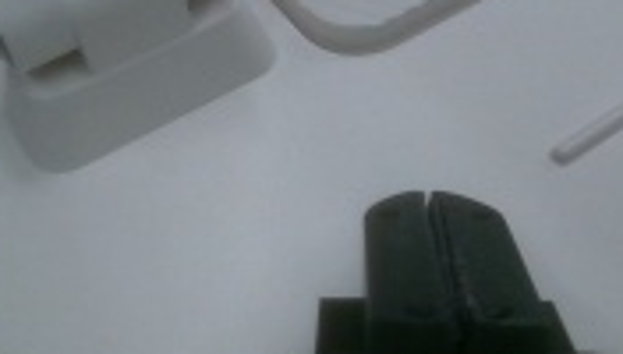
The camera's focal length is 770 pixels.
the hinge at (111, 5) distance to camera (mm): 122
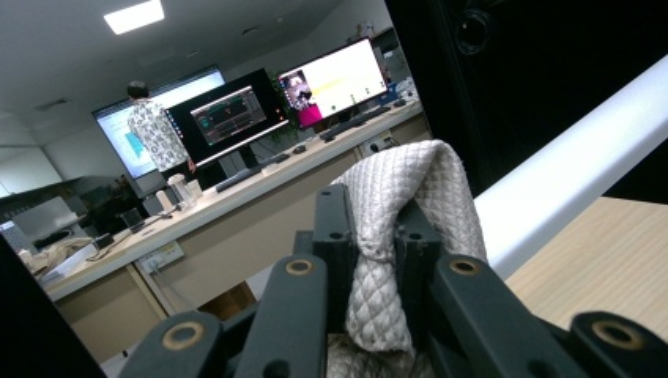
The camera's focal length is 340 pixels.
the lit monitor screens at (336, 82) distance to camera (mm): 2096
